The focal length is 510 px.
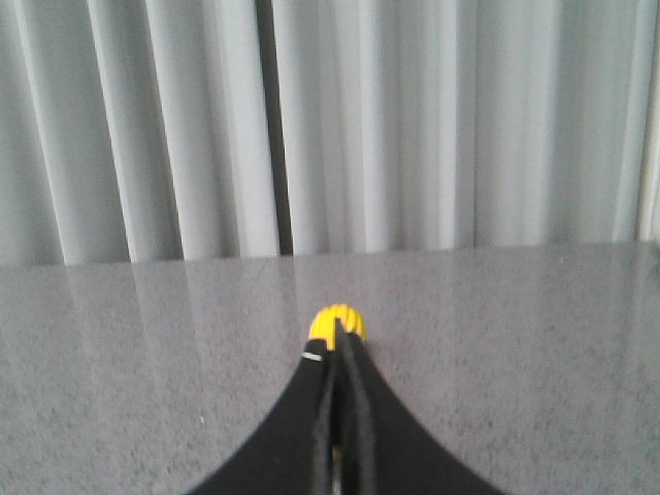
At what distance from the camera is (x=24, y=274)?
2.565ft

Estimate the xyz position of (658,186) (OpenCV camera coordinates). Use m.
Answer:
(0.470, -0.070, 0.726)

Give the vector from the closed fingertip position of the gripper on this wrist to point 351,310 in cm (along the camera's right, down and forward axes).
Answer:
(2.0, 3.9, 36.1)

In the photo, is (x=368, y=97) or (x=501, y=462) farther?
(x=368, y=97)

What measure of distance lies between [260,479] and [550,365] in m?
0.443

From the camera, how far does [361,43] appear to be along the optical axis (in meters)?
0.693

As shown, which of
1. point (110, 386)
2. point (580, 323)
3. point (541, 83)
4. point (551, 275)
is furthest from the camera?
point (541, 83)

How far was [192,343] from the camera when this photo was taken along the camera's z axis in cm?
52.9

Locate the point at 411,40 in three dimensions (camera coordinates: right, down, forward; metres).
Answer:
(0.118, -0.270, 0.707)

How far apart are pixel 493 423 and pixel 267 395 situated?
18.0cm

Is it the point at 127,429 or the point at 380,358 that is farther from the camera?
the point at 380,358

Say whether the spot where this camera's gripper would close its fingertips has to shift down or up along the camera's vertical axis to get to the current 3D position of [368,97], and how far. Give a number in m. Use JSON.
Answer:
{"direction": "up", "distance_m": 0.224}

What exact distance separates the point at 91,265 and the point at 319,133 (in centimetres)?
41.5

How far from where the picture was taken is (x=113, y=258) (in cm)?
83.7

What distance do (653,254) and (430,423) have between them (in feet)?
1.671

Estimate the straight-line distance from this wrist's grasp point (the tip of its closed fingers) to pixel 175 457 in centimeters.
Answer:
29.9

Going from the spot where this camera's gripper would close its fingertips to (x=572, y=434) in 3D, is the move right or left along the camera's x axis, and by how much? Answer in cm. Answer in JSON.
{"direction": "right", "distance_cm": 17.0}

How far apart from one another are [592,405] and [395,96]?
47.8 cm

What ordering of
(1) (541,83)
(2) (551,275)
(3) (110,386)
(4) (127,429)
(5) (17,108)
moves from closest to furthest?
1. (4) (127,429)
2. (3) (110,386)
3. (2) (551,275)
4. (1) (541,83)
5. (5) (17,108)

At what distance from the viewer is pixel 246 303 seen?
2.046 ft

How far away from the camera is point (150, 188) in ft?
2.632

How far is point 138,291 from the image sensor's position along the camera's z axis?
26.94 inches

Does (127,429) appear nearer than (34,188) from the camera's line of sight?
Yes

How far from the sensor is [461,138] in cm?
72.3

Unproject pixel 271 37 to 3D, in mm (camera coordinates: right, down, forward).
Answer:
(-79, -283, 731)

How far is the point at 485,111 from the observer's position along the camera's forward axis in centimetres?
72.9

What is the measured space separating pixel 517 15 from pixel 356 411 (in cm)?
73.1
